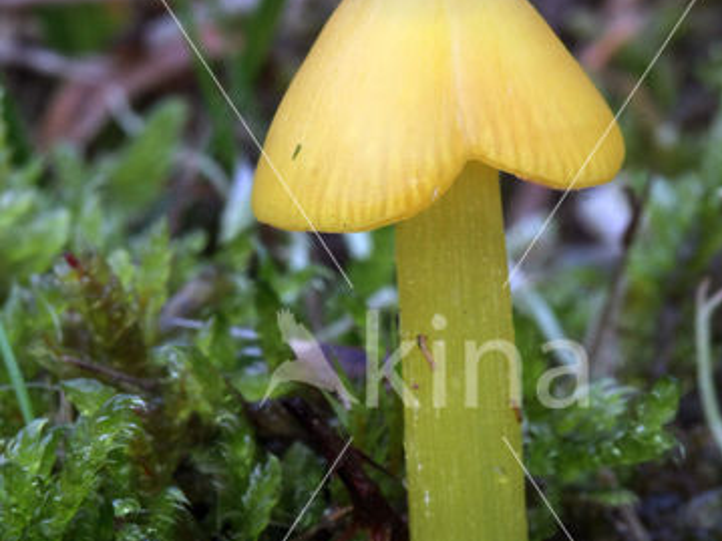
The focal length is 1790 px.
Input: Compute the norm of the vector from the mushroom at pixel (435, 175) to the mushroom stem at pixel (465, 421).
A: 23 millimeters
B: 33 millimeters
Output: A
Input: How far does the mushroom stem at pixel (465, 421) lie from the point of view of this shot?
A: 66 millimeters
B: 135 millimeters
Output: B
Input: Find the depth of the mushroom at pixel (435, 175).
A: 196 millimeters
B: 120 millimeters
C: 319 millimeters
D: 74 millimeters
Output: B
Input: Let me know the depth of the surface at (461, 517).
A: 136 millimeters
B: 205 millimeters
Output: A
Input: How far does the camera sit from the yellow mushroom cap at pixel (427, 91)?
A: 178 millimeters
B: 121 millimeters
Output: B
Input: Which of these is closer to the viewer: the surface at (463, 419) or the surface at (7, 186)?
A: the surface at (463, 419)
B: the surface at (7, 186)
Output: A
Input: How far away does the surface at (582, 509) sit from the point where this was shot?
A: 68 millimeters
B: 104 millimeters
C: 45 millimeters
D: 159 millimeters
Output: D
